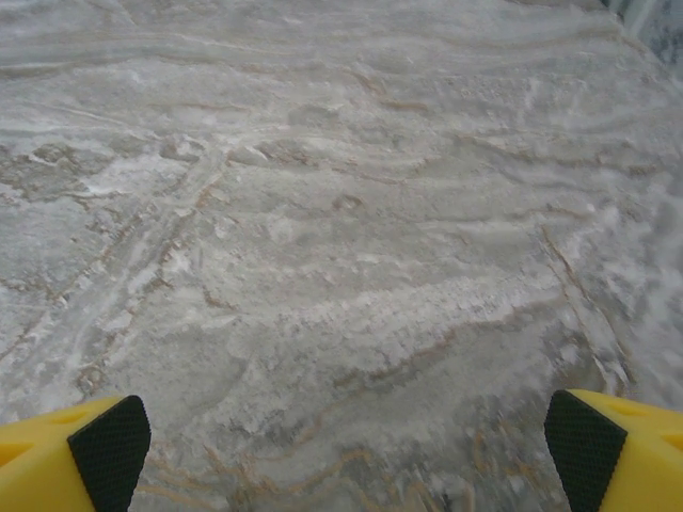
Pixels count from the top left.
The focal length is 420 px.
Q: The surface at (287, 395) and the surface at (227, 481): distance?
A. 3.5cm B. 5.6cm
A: A
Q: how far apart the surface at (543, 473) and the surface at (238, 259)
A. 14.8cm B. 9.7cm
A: A
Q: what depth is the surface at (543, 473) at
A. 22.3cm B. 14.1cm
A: B
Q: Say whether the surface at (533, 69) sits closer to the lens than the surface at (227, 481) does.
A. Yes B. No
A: B
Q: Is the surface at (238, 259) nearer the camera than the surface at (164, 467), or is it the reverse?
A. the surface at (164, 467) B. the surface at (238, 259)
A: A
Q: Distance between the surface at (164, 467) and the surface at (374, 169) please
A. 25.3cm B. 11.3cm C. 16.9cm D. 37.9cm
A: C
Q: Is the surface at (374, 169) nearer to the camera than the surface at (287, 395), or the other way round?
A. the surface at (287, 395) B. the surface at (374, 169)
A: A
